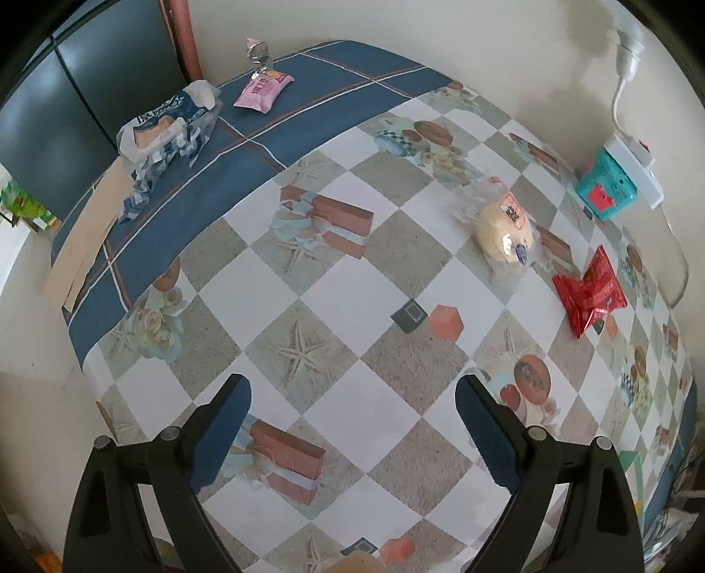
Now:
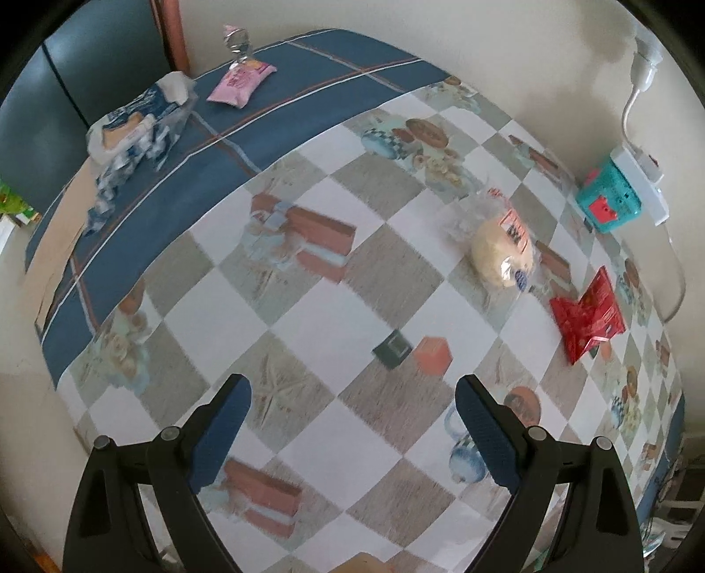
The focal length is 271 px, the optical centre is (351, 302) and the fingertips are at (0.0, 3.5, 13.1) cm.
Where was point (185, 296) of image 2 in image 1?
[219, 273]
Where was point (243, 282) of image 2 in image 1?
[274, 258]
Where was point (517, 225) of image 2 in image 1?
[515, 206]
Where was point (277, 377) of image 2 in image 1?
[305, 341]
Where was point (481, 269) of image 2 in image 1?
[485, 246]
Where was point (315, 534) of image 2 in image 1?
[336, 500]
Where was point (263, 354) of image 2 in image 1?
[292, 320]
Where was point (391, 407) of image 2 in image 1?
[409, 368]
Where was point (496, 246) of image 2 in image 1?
[497, 225]
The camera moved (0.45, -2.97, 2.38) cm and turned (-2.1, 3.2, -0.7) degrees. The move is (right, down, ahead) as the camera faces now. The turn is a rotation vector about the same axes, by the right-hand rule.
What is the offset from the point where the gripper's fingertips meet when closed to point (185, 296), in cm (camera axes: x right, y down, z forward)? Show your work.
Same point in image 1: (219, 273)
Lens distortion: too large to triangulate
Depth ≈ 18.0 cm
Right of the camera ≈ -12.8 cm
Down from the camera ≈ -0.5 cm
Offset = (right, down, depth) − fingertips = (-12.8, -0.5, 18.0) − (0.0, 3.5, 13.1) = (-12.8, -4.0, 4.9) cm
Is that point where the fingertips would close? no
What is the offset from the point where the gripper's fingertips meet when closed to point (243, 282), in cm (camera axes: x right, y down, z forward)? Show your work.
Same point in image 1: (274, 258)
Lens distortion: small
With the camera's turn undone = (274, 258) rotated by (2.1, -3.2, 0.7) degrees = (257, 246)
Parallax in y = 246 − 282 = -36 px
Pixels from centre = 246 − 302 = -56 px
Depth = (focal length × move down − pixels from centre × move ahead) / parallax = (271 × (-2.97) − (-56) × 2.38) / (-36) = (-804.87 − (-133.28)) / (-36) = -671.59 / (-36) = 18.7 cm
Right of the camera ≈ -7.9 cm
Down from the camera ≈ -1.5 cm
Offset = (right, down, depth) − fingertips = (-7.9, -1.5, 18.7) − (0.0, 3.5, 13.1) = (-7.9, -5.0, 5.6) cm
Is that point where the fingertips would close? no
